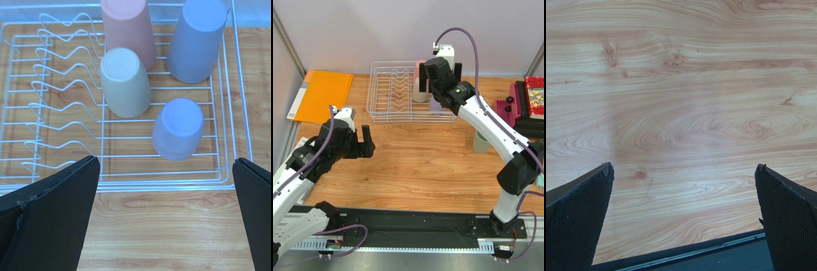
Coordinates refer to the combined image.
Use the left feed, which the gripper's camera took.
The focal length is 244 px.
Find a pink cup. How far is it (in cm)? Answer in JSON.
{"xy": [126, 31], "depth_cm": 33.0}
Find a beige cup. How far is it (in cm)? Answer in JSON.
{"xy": [126, 82], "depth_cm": 31.7}
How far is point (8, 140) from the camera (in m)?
0.42
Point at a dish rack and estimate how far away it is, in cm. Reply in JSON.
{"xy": [165, 183], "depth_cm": 41.2}
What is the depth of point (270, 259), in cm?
9.6
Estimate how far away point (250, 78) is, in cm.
46.1
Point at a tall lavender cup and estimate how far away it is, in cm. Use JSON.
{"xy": [196, 40], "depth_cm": 33.2}
